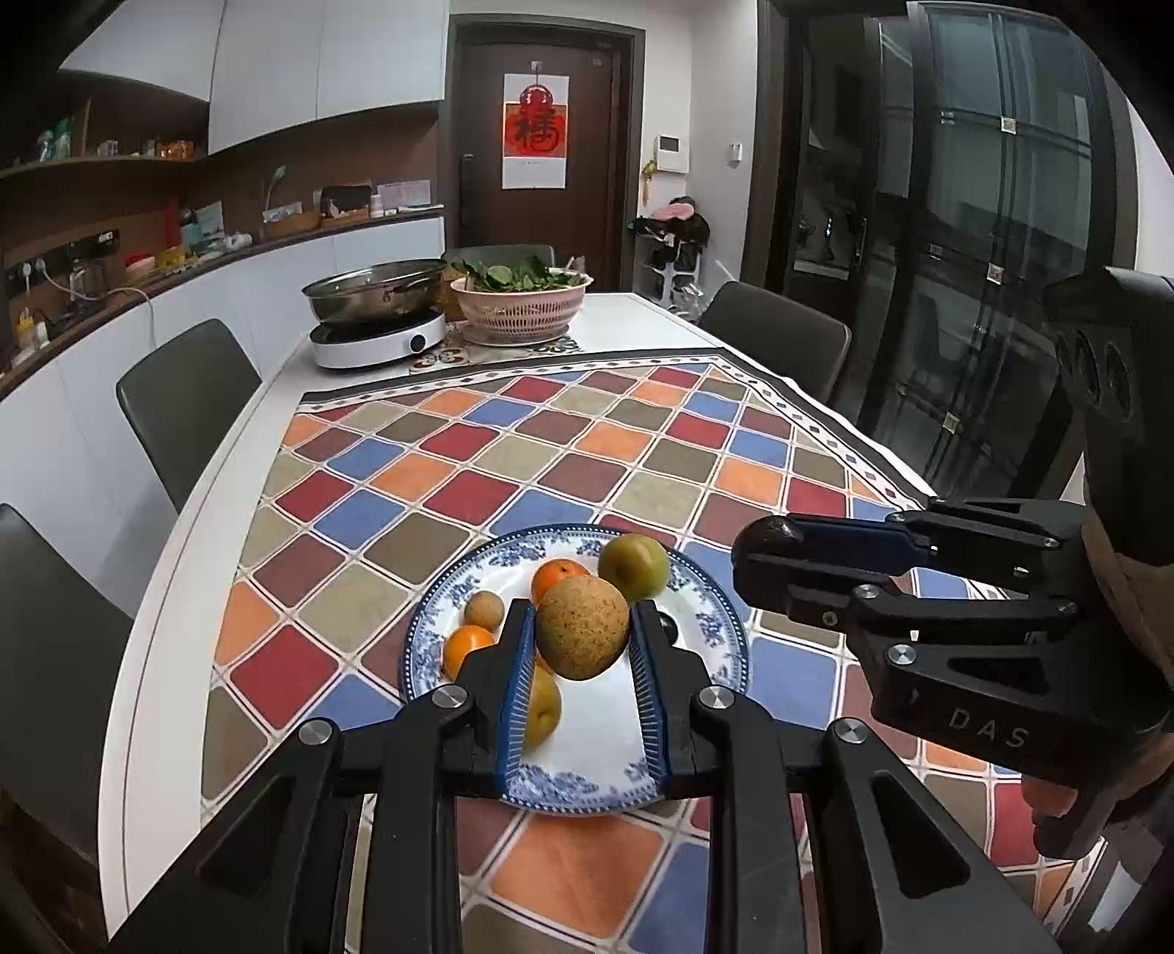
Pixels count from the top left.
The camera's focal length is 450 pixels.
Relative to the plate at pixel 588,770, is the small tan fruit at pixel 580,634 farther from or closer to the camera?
closer
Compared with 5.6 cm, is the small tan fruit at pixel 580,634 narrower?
yes
